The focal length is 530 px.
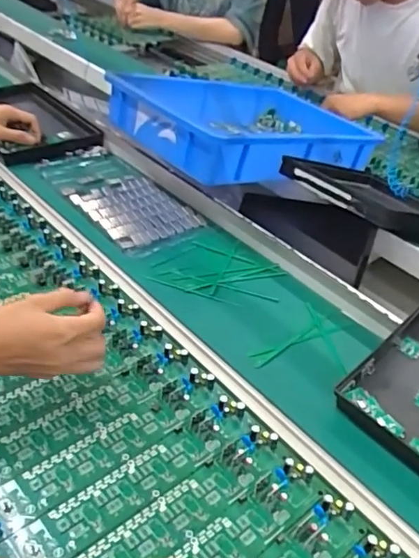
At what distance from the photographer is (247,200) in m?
0.905

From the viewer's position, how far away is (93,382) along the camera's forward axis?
582mm

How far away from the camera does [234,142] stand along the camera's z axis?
0.750 m

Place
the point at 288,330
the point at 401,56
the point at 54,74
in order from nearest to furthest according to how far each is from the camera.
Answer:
the point at 288,330
the point at 401,56
the point at 54,74

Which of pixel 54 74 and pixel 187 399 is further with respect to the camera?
pixel 54 74

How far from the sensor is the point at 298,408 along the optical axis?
0.566 m

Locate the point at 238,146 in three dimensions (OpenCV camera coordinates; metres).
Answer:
(0.042, -0.187, 0.764)

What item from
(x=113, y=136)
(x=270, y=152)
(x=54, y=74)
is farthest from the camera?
(x=54, y=74)

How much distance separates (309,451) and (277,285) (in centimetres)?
26.7

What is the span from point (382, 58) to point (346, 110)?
0.269 m

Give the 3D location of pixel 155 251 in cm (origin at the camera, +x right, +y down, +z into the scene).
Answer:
(-7.9, -4.0, 77.4)

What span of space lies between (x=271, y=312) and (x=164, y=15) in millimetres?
1447

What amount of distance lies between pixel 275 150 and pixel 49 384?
463 mm

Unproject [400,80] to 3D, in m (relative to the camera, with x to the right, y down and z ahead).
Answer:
(0.459, -0.477, 1.294)

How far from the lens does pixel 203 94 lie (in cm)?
113.1

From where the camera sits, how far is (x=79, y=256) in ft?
2.464

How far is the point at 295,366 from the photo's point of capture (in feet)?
2.017

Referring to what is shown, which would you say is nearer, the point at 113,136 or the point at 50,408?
the point at 50,408

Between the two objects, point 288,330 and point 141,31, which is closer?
point 288,330

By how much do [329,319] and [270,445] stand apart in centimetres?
22.3

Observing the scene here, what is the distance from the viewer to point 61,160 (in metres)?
0.983

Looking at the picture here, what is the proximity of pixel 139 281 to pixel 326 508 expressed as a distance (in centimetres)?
37.8

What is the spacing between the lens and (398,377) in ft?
1.894
